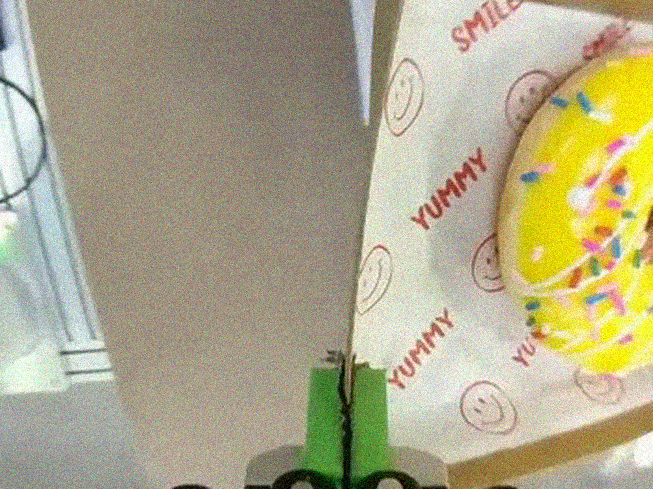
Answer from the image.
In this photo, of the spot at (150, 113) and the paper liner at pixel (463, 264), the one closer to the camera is the paper liner at pixel (463, 264).
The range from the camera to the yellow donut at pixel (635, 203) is 14.5cm.
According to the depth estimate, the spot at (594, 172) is 14.0cm from the camera.
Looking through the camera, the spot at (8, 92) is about 63.2cm away.
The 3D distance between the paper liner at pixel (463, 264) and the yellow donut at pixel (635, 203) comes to 4.3cm.
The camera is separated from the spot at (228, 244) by 56.1cm.
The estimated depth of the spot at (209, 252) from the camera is 56.3cm.
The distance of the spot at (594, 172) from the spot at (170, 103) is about 42.0cm.
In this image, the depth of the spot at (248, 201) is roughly 54.6cm.
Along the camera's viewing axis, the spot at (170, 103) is 50.8cm out.
